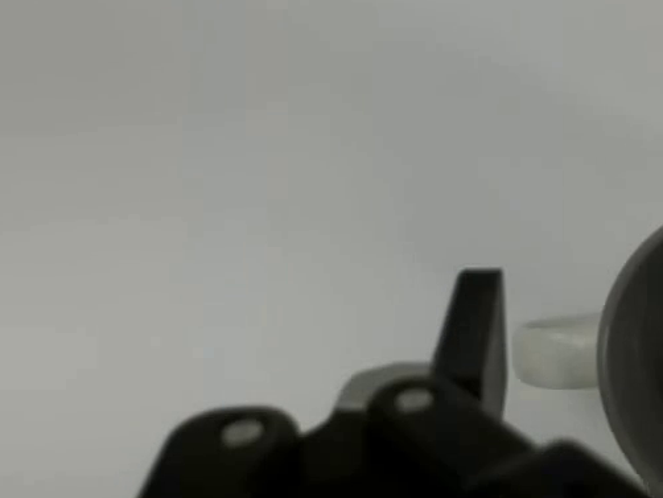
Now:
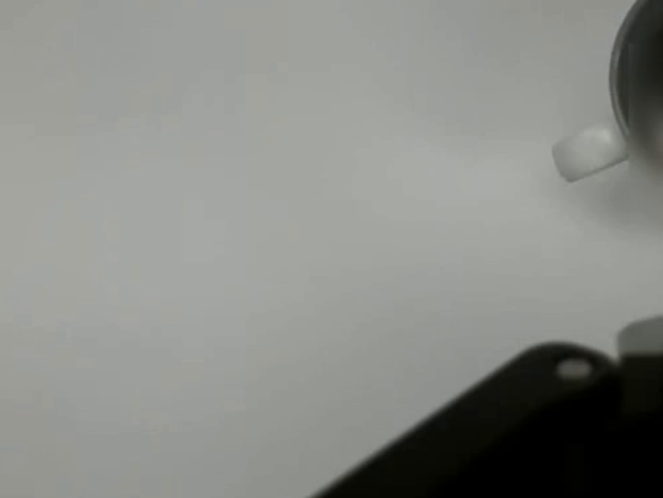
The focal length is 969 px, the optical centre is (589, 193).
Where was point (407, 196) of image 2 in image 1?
[320, 298]
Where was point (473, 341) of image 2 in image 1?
hidden
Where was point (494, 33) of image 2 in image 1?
[458, 129]
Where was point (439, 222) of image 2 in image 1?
[350, 338]
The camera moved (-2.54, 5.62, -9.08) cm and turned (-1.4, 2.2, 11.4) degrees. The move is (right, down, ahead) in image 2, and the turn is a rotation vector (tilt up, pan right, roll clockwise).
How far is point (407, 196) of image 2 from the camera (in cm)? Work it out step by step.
Match in image 1: (320, 298)
Lens distortion: small
Without the rotation = (320, 298) rotated by (1.4, -2.2, -11.4) degrees = (305, 330)
Parallax in y = 330 - 196 = 134 px
Pixels from centre = 330 - 193 = 137 px
Depth = (focal length * move down - pixels from centre * move ahead) / parallax = (969 * 5.62 - 137 * (-9.08)) / 134 = (5445.78 - (-1243.96)) / 134 = 6689.74 / 134 = 49.9 cm
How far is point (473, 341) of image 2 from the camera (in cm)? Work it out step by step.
Match in image 1: hidden, so can't triangulate
Depth: about 49.4 cm
